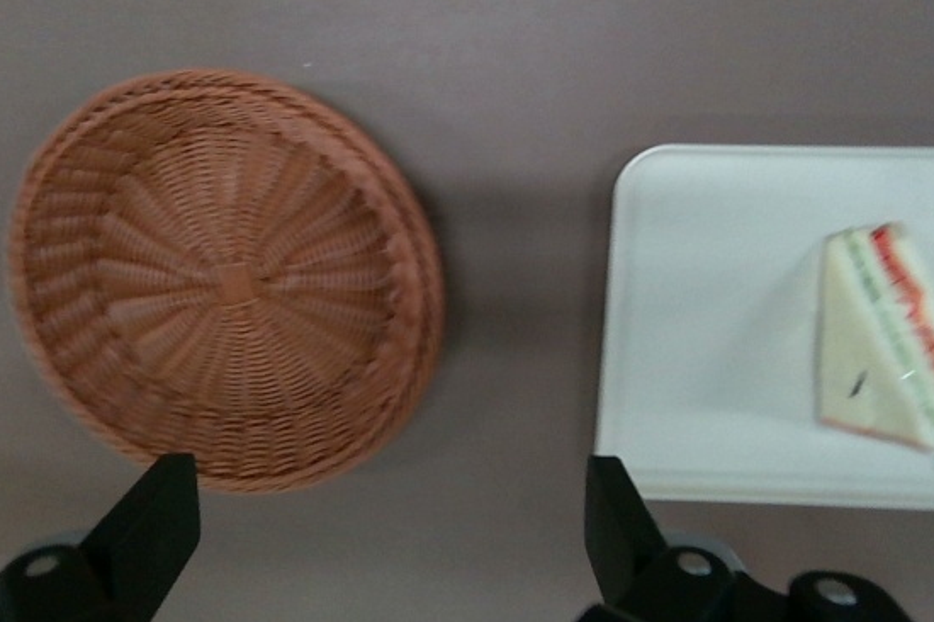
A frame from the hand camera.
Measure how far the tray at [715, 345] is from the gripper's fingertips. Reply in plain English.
Straight-line range from the fingertips to the tray at [715, 345]: 0.373 m.

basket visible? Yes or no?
Yes.

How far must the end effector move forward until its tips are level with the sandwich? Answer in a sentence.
The remaining forward travel before the fingers are even with the sandwich is 0.248 m.

